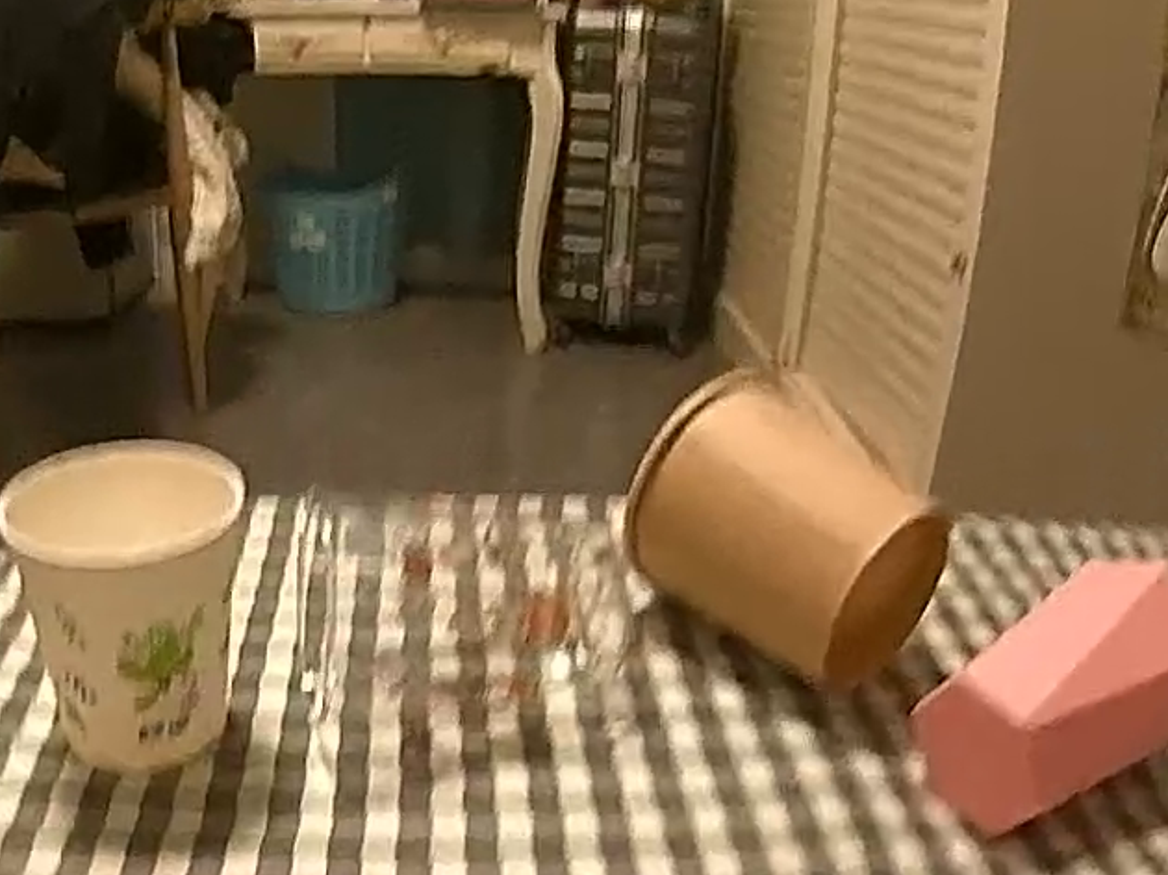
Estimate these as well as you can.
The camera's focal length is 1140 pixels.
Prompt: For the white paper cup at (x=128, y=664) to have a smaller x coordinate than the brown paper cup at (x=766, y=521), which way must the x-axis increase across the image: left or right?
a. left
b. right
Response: b

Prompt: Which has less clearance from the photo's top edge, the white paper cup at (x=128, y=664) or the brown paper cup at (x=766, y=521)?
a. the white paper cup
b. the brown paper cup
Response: b

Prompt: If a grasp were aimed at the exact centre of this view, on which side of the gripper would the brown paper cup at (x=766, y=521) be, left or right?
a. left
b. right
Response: b

